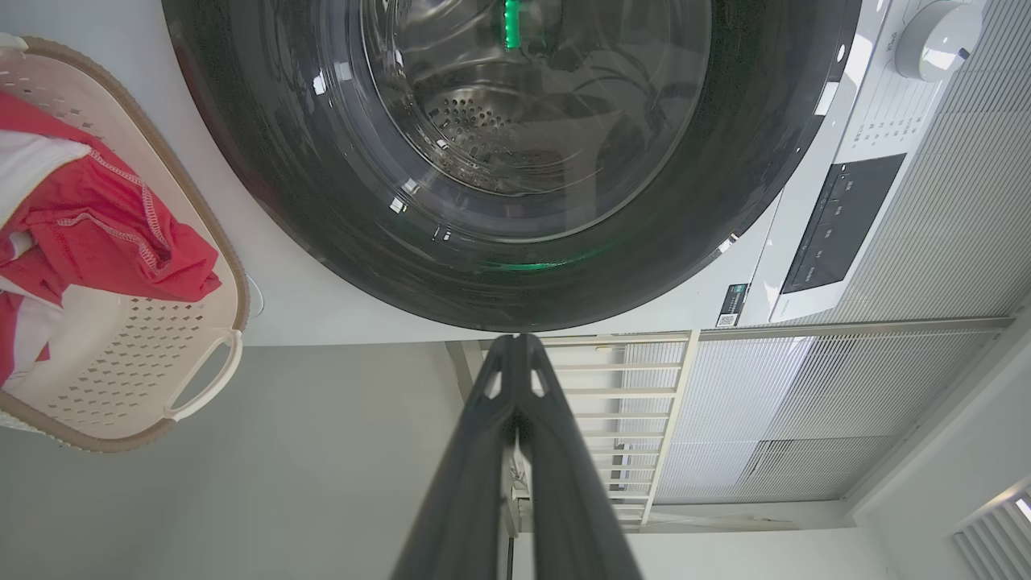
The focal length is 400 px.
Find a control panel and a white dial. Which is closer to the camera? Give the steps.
Control panel: at (838, 225), depth ≈ 36.5 cm
White dial: at (927, 36), depth ≈ 27.9 cm
Comparison: 27.9 < 36.5
Answer: white dial
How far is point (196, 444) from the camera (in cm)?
56.6
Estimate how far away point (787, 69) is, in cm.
27.6
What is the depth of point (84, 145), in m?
0.289
